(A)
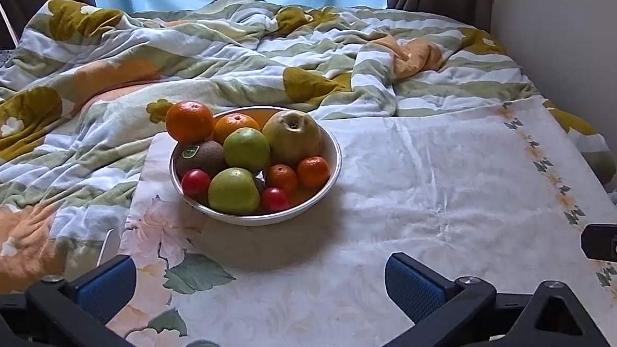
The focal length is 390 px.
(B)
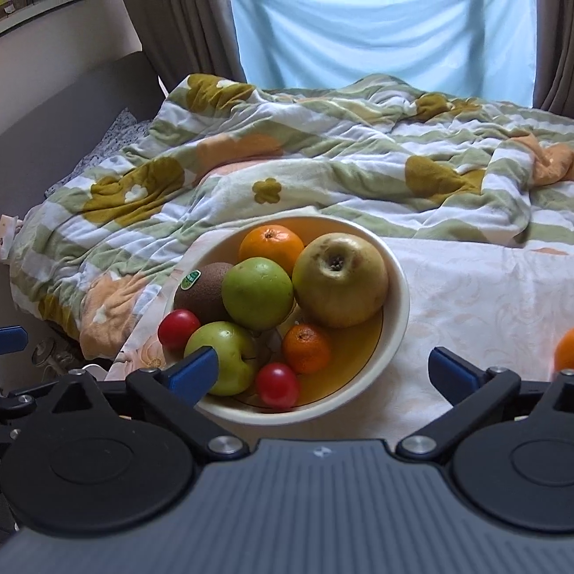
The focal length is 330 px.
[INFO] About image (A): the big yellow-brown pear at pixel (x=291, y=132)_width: 0.06 m
